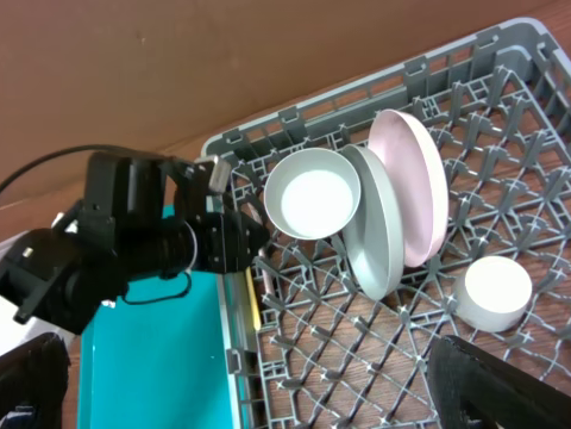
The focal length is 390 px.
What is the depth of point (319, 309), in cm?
54.6
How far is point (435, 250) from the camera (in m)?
0.395
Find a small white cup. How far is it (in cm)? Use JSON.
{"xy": [493, 287], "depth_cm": 38.2}
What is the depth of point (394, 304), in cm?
50.6
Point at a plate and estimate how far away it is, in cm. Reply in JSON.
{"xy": [374, 237], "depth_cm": 47.5}
